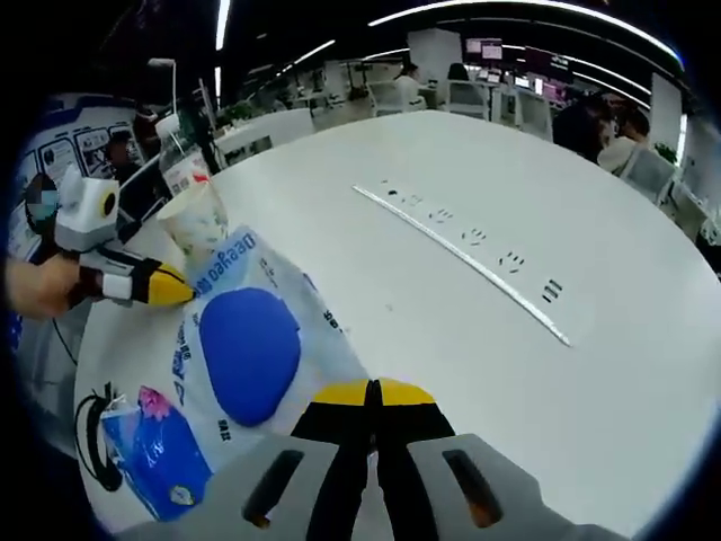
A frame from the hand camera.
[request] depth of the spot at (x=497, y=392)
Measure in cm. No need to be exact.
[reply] 11
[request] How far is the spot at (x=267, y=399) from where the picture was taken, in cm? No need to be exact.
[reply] 11
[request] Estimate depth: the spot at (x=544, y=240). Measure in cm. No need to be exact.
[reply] 19
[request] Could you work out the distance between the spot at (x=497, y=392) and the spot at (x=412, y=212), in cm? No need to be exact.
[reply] 19
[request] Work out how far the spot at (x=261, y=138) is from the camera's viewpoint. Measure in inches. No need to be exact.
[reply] 62
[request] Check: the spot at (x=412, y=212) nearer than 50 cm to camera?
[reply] yes
